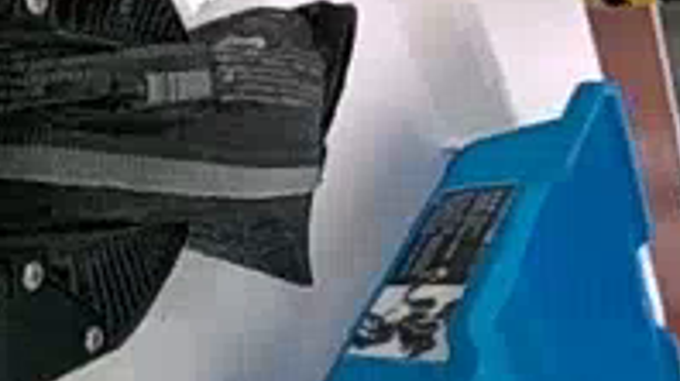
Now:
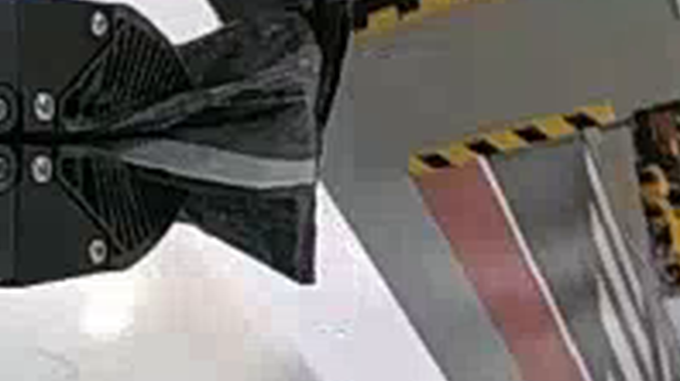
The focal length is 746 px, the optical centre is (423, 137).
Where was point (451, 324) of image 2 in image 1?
hidden
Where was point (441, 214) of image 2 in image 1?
[599, 58]
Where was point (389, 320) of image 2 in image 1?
[580, 40]
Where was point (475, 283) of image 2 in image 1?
hidden
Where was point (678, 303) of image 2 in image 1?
out of view
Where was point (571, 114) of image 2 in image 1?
out of view
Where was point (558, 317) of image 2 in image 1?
out of view
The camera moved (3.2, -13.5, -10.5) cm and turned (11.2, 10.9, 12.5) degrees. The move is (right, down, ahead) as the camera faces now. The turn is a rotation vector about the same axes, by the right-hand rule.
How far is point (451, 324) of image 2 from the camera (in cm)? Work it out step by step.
In image 1: hidden, so can't triangulate
Depth ≈ 298.7 cm
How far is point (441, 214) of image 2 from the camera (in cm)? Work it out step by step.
In image 1: (599, 58)
Lens distortion: small
Without the rotation = (599, 58) rotated by (-11.2, -10.9, -12.5) degrees = (449, 184)
Disparity in y = 184 − 214 = -30 px
Pixels from centre = 184 − 137 = 47 px
Depth = (focal length × move down − pixels from centre × move ahead) ÷ disparity = (746 × (-13.5) − 47 × (-10.5)) ÷ (-30) = (-10071 − (-493.5)) ÷ (-30) = -9577.5 ÷ (-30) = 319.2 cm
